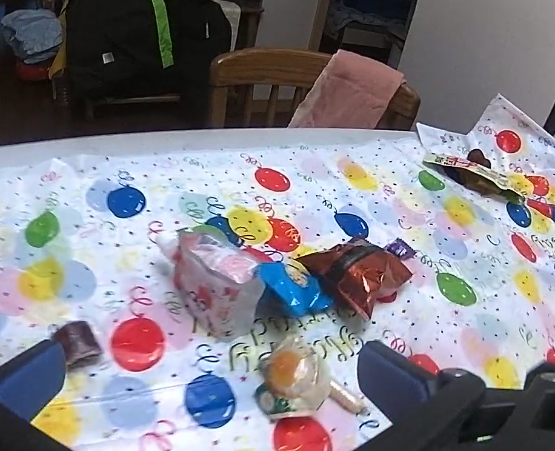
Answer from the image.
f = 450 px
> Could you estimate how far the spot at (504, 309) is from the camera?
43.8 cm
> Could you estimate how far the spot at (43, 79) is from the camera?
207.5 cm
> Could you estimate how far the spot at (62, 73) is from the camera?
172.9 cm
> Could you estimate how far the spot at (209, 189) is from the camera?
49.5 cm
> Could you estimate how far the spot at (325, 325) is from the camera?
38.3 cm
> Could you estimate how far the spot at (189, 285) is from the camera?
34.5 cm
